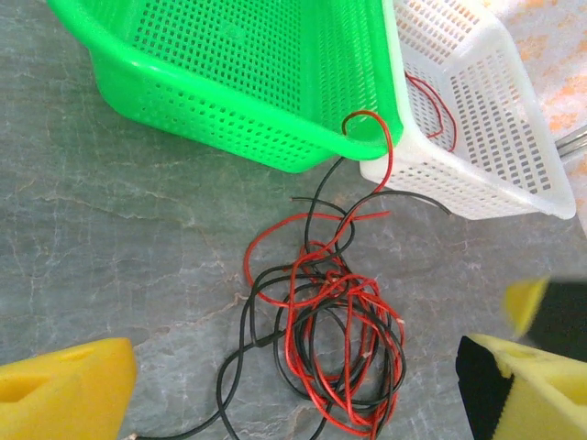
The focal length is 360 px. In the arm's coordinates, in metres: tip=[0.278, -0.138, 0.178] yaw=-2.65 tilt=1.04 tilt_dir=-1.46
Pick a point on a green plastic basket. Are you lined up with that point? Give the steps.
Green plastic basket: pixel (258, 80)
Spot straight below the gripper: (151, 384)
Offset right in the image ≈ 0.056 m
Offset up in the image ≈ 0.284 m
Image right, in the arm's axes = (cos(yaw), sin(yaw)) = (cos(-2.65), sin(-2.65)) = (-0.882, -0.472)
Image up, in the arm's axes = (-sin(yaw), cos(yaw)) = (0.472, -0.882)
Move = offset right · image right + offset up · image up = 0.056 · (-0.882, -0.472) + 0.284 · (0.472, -0.882) = (0.085, -0.277) m
Target = tip + move = (0.278, -0.138) + (0.085, -0.277) = (0.363, -0.415) m
Distance to move = √(0.085² + (-0.277)²) = 0.290 m
Lined up (within 0.02 m)? 0.290 ≥ 0.02, so no
